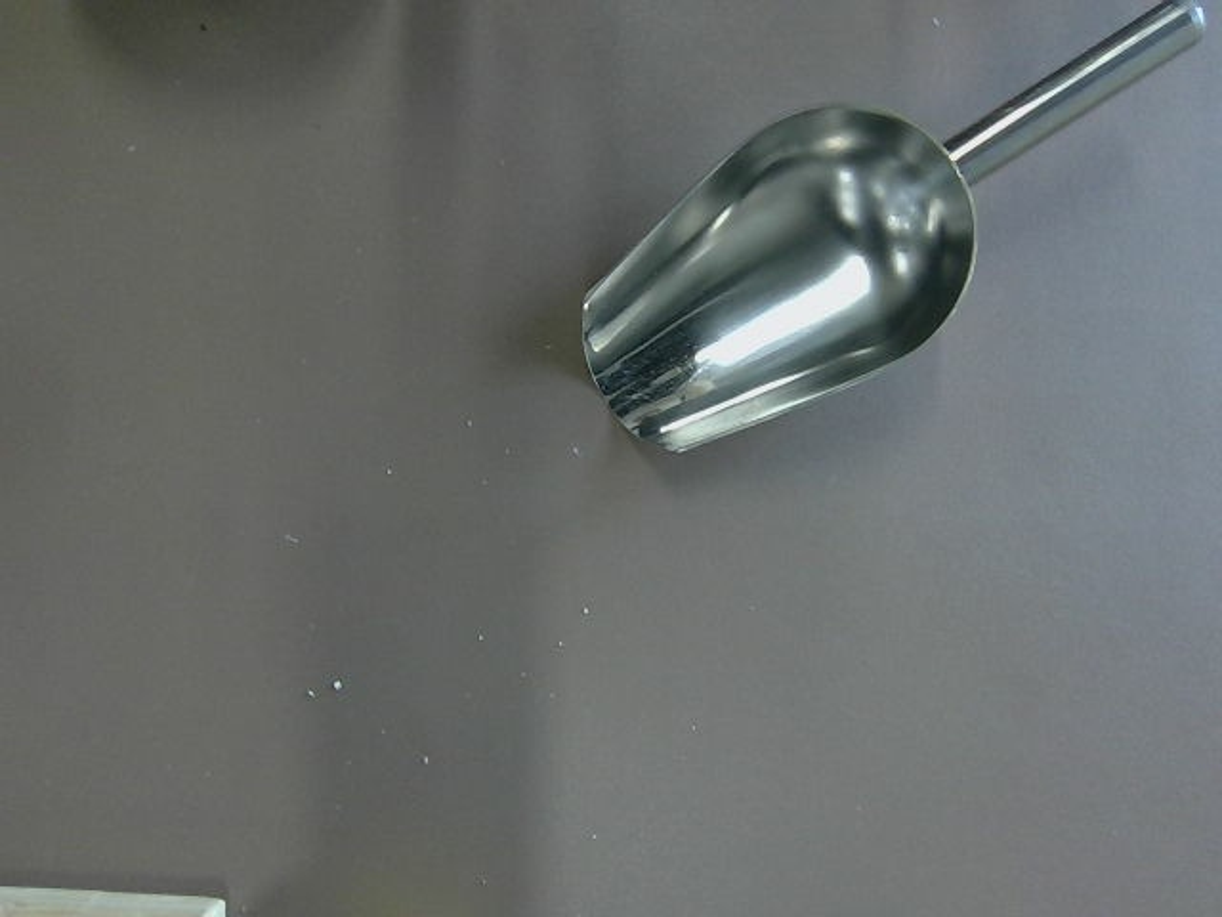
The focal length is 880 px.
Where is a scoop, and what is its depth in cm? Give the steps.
Position in the image: (783, 266)
Opposite edges: (851, 107), (954, 305)
Apparent size = √((954 − 851)² + (305 − 107)²) = 223 px
True size ≈ 7.9 cm
Distance = focal length × true size ÷ apparent size = 880 × 7.9 ÷ 223 = 31.2 cm
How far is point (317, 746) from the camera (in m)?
0.346
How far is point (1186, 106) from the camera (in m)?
0.346
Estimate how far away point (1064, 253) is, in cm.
34.5
